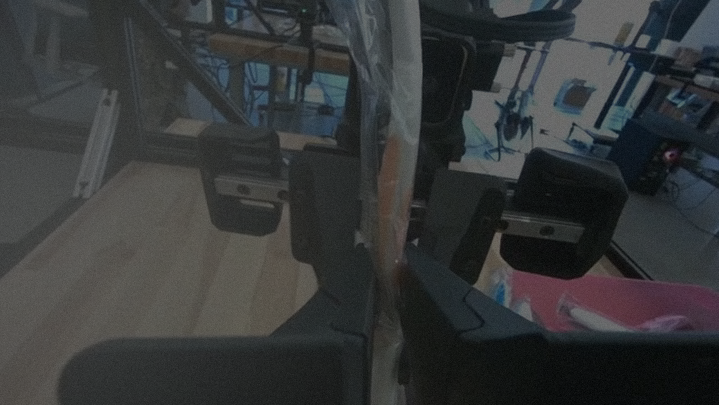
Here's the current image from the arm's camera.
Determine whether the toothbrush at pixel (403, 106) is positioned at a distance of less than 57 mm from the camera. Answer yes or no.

No.

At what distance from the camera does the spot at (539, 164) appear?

Around 148 mm.

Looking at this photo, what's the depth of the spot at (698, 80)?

Around 2838 mm.

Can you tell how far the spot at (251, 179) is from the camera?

Around 167 mm.

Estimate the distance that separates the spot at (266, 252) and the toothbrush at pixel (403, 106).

Around 371 mm.

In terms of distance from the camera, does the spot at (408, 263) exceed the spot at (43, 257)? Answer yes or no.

No.

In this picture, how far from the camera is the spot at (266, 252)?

Around 430 mm.

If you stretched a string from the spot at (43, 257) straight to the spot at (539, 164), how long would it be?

Around 455 mm.

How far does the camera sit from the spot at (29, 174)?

Around 481 mm.

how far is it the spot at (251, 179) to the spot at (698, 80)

Around 3913 mm.

